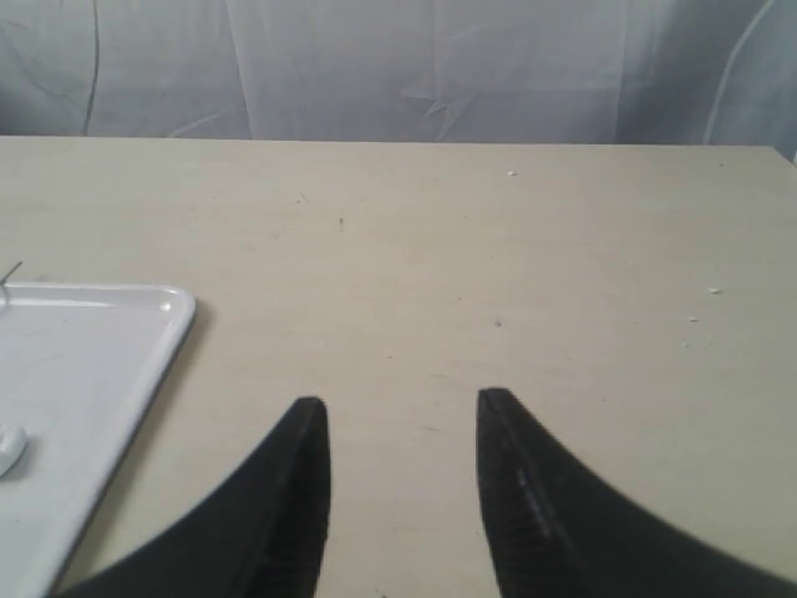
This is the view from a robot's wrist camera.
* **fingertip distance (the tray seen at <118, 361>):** 31.6 centimetres
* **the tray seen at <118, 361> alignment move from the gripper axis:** left: 17.1 centimetres, down: 11.2 centimetres
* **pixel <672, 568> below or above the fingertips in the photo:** below
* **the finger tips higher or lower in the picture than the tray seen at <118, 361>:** lower
